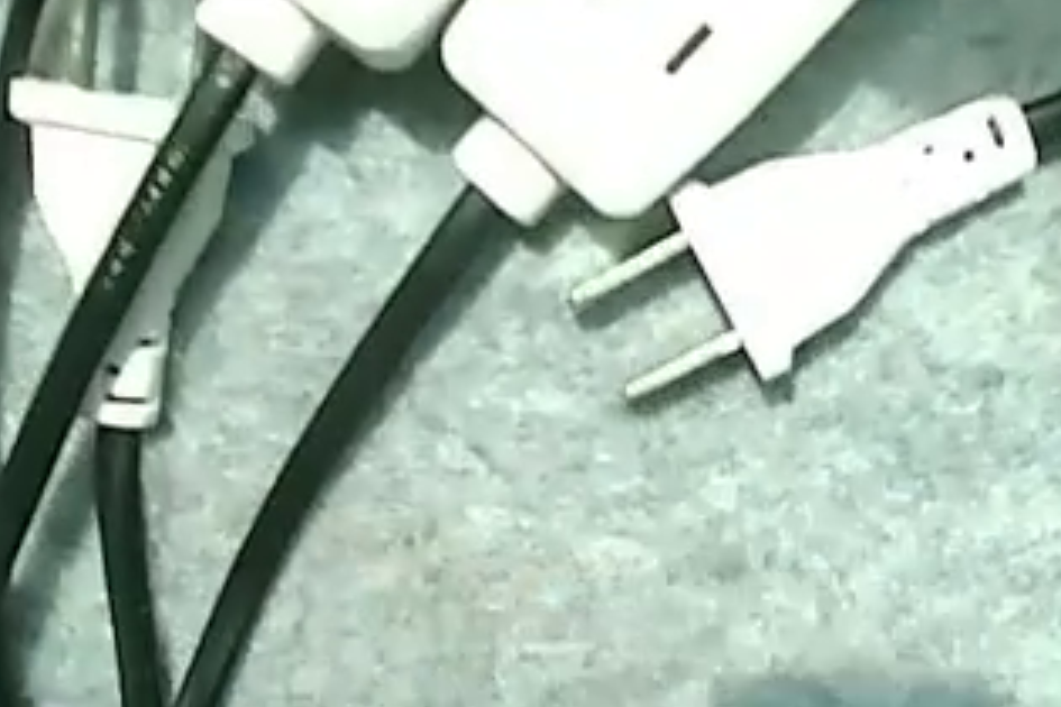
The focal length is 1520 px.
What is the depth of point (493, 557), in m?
0.19
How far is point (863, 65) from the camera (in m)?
0.17
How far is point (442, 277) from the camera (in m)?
0.17
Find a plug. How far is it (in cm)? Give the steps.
Pixel: (833, 237)
Edge pixels: (754, 167), (864, 299)
Span in the image = √((864 - 754)² + (299 - 167)²) = 172 px
Actual span ≈ 2.0 cm
Distance from the camera = focal length × actual span / span in the image = 1520 × 2.0 / 172 = 17.7 cm
